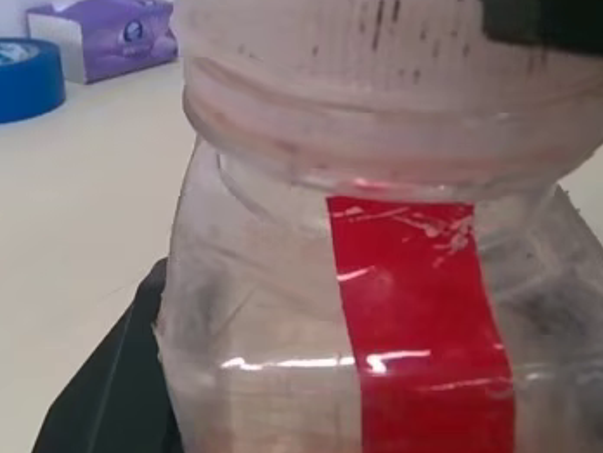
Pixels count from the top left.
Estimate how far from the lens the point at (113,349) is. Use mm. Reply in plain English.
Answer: In this image, the depth of the point at (113,349) is roughly 71mm.
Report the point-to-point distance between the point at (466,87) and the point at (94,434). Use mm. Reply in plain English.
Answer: The 3D distance between the point at (466,87) and the point at (94,434) comes to 44mm.
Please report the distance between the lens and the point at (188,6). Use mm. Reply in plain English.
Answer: The range from the camera to the point at (188,6) is 61mm.
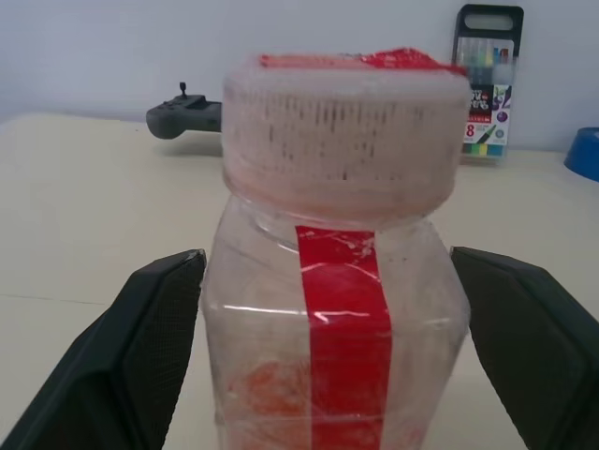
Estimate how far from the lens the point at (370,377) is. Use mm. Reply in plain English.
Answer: In this image, the depth of the point at (370,377) is roughly 71mm.
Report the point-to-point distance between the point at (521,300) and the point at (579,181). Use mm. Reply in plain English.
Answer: The 3D distance between the point at (521,300) and the point at (579,181) comes to 497mm.
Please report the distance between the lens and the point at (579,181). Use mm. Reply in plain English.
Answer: The range from the camera to the point at (579,181) is 456mm.
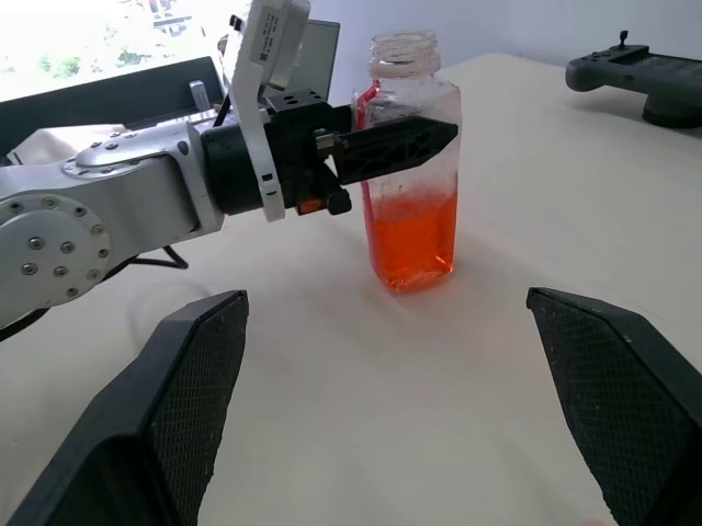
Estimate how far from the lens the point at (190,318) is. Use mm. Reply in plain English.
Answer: In this image, the depth of the point at (190,318) is roughly 78mm.
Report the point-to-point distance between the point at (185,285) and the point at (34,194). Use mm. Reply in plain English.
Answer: The 3D distance between the point at (185,285) and the point at (34,194) comes to 175mm.
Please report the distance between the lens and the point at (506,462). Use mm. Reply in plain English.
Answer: The range from the camera to the point at (506,462) is 204mm.
